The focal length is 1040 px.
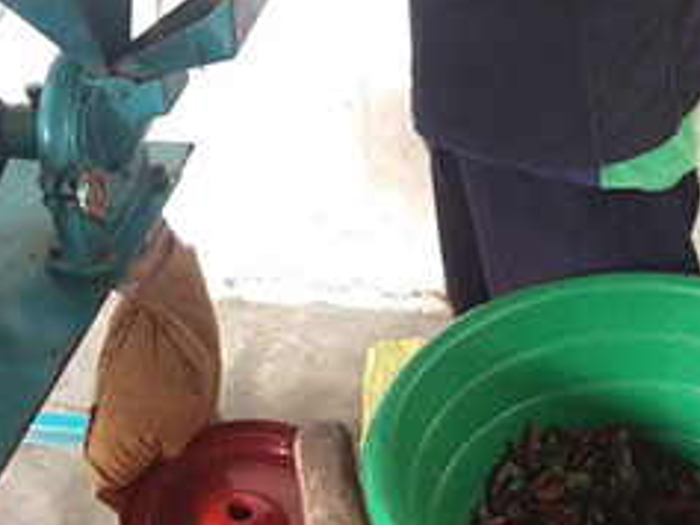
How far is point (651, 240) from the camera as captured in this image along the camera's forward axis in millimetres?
1387

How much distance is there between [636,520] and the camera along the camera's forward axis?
1029mm

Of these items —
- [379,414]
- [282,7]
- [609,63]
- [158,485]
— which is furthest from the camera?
[282,7]

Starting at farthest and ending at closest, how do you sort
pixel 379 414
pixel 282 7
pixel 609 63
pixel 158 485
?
1. pixel 282 7
2. pixel 158 485
3. pixel 609 63
4. pixel 379 414

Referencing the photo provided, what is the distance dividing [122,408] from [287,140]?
0.91m

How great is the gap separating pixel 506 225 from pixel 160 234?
52cm

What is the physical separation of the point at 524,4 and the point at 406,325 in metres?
1.39

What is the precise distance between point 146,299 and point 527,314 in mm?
775

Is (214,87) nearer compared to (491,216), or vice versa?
(491,216)

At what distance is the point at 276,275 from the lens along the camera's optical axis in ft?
8.54

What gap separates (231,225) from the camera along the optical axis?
252 cm

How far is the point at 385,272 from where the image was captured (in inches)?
100

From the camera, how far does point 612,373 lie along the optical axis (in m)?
1.06

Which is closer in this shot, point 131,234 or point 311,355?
point 131,234

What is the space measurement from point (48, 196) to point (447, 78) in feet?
1.72

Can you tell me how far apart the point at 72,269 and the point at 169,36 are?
0.34m

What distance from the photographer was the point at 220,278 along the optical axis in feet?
8.60

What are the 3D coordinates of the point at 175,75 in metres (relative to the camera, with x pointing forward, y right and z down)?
(1.35, -0.23, -0.25)

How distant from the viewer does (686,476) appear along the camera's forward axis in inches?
41.9

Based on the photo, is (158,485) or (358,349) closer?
(158,485)

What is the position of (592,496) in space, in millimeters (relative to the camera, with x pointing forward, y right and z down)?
(1029, 216, 215)

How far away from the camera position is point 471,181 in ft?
4.67

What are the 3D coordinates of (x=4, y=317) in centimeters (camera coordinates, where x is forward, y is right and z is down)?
(129, -45, 7)
